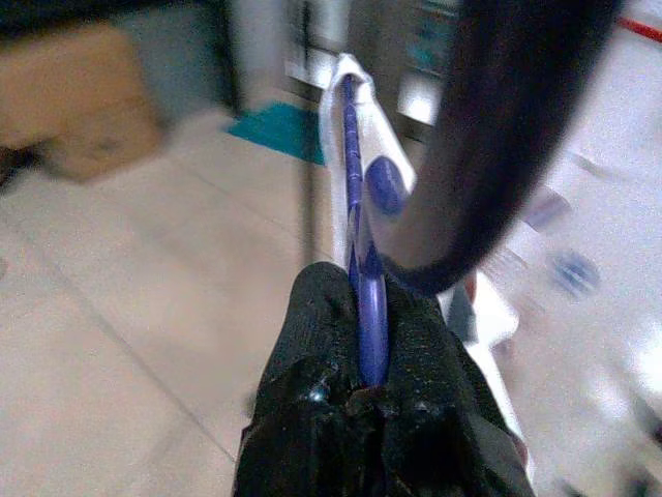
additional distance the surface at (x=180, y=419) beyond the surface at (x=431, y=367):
78.5 cm
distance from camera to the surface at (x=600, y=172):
35.9 cm
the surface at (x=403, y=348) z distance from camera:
6.9 cm
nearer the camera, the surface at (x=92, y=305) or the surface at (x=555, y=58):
the surface at (x=555, y=58)
